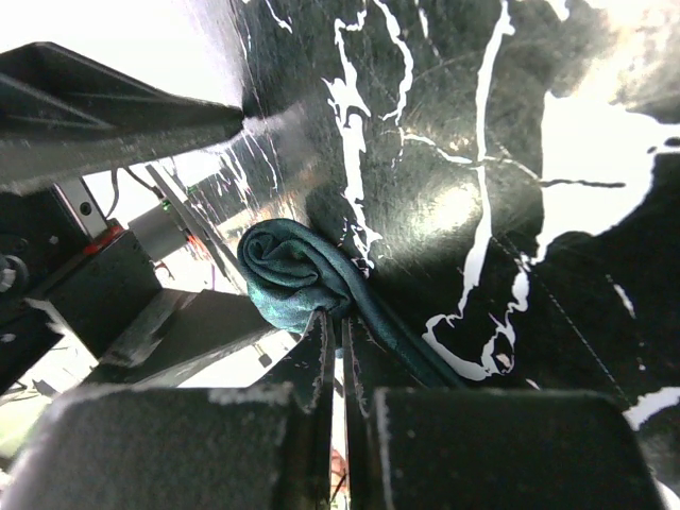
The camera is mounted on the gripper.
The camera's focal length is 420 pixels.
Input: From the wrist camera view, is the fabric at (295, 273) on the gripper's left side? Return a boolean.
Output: True
